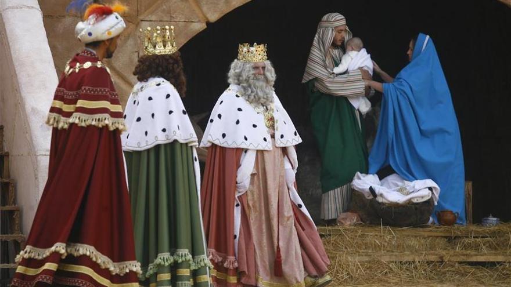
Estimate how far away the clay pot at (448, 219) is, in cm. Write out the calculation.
Opposite edges: (437, 217), (457, 217)
Physical size ≈ 17.6 cm
Size in pixels = 457 - 437 = 20 px
Focal length ≈ 2030 px
Distance from the camera = focal length · physical size / size in pixels = 2030 · 17.6 / 20 = 1786.4 cm
